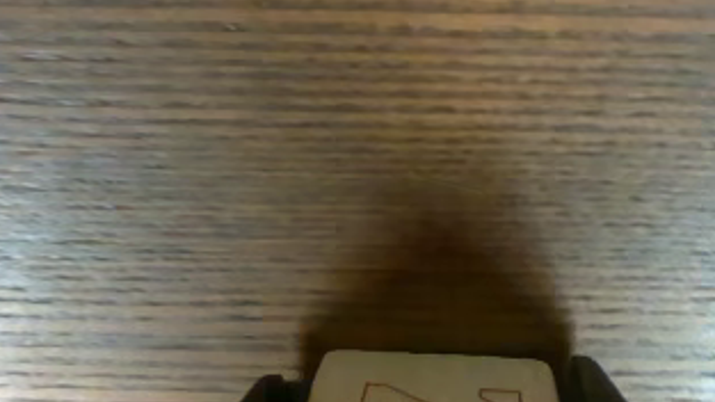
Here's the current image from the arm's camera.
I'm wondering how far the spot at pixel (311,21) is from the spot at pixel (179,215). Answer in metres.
Around 0.030 m.
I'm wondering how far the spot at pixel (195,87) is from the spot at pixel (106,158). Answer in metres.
Around 0.015 m.
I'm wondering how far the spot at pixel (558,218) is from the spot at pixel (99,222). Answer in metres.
Around 0.057 m.
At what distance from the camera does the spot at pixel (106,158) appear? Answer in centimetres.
Around 9.2 cm.
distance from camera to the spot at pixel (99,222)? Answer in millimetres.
Around 96 mm.
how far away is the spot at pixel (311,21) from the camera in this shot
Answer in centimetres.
Around 8.2 cm.
